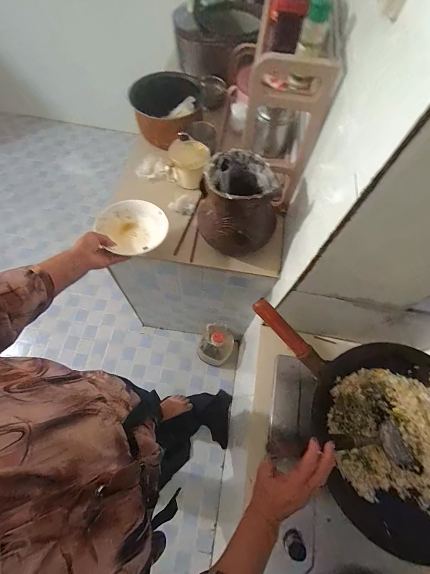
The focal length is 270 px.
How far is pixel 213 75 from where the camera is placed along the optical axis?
0.97 m

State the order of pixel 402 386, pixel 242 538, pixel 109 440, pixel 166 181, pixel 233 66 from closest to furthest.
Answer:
pixel 109 440
pixel 242 538
pixel 402 386
pixel 166 181
pixel 233 66

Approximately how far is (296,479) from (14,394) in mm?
404

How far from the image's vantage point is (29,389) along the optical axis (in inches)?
10.11

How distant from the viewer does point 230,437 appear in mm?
1226

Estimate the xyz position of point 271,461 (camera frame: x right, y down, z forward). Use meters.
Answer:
(0.088, 0.272, 0.423)

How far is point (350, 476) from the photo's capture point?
565 millimetres

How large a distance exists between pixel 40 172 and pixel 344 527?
216.6cm

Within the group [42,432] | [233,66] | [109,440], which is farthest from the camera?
[233,66]

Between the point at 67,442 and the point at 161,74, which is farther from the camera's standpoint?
the point at 161,74

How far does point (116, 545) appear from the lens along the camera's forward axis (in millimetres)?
236

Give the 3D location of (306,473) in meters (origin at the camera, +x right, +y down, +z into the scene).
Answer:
(0.142, 0.288, 0.418)

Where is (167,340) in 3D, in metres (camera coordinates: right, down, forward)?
(-0.245, 0.277, 1.416)

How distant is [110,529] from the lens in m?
0.24

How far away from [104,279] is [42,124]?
122.3cm

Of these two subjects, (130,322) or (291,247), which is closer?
(291,247)

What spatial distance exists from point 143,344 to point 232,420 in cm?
56.8

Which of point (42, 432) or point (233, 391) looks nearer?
point (42, 432)

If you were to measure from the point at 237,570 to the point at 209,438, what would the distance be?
91.9 cm

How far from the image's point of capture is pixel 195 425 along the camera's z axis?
49.48 inches

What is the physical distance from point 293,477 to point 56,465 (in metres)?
0.35

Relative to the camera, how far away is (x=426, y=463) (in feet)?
1.93

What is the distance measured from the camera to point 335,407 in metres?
0.63
